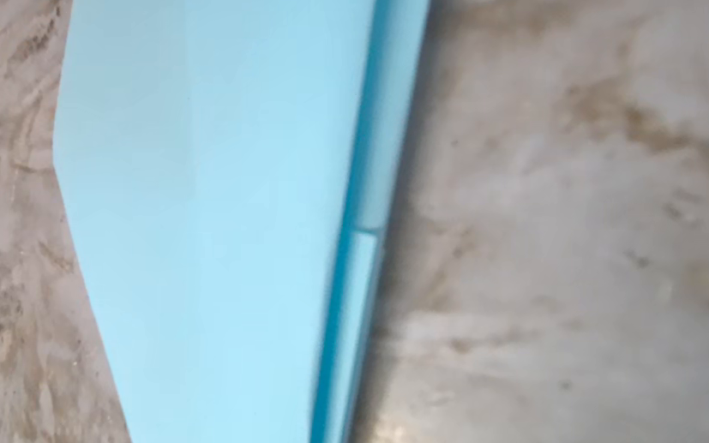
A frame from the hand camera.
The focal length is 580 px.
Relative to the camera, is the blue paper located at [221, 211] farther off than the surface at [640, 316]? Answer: yes
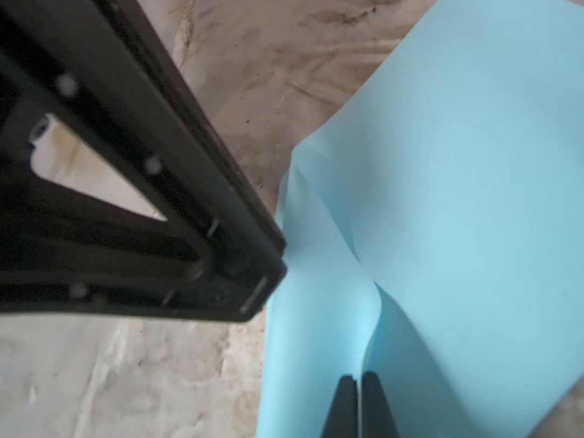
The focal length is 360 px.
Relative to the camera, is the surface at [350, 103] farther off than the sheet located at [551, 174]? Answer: yes
